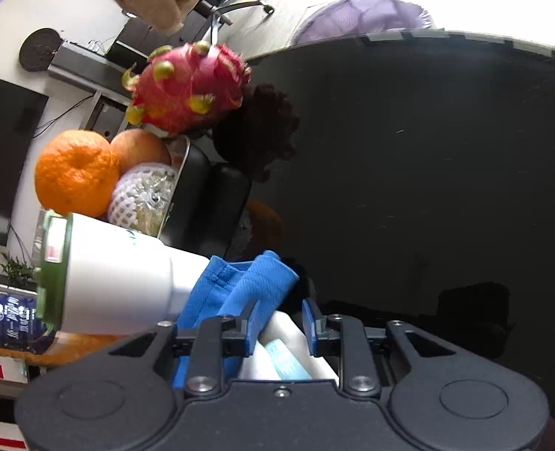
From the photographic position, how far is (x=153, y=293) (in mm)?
171

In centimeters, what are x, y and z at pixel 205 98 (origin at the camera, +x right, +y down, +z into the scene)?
(-6.7, -12.0, 23.3)

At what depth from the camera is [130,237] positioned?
17.7 cm

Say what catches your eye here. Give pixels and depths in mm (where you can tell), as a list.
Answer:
- dragon fruit [190,89]: 228 mm
- white tumbler [120,280]: 154 mm
- folded white cloth [278,350]

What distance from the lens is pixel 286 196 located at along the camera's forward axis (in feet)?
0.713

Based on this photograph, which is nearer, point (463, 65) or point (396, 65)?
point (463, 65)

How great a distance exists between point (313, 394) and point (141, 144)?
0.302 m

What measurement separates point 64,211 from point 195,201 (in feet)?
0.436

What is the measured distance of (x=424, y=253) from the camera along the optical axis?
0.140 metres

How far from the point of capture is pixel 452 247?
0.425 ft

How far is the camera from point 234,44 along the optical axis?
1.226 meters

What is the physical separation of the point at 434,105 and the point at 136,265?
22.7 cm

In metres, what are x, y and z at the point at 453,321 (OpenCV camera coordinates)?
(0.095, 0.050, 0.119)

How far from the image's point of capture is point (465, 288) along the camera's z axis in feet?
0.393

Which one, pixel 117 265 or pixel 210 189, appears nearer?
pixel 117 265

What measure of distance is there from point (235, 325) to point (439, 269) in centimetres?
11.1

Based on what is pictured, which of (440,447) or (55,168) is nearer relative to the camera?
(440,447)

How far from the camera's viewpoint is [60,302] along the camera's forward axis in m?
0.122
